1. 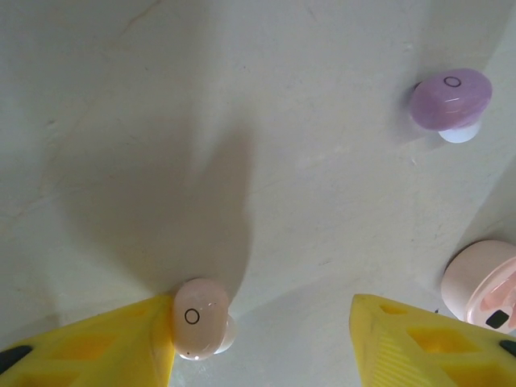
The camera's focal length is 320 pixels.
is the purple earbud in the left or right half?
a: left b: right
b
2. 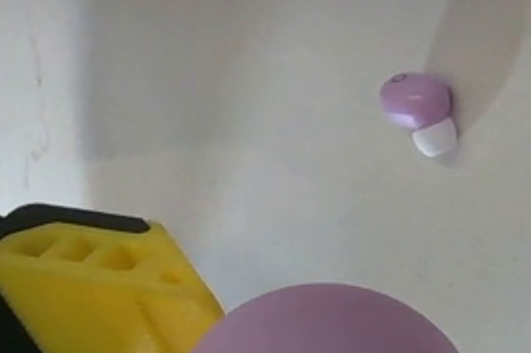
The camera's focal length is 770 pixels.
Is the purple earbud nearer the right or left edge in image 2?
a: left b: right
b
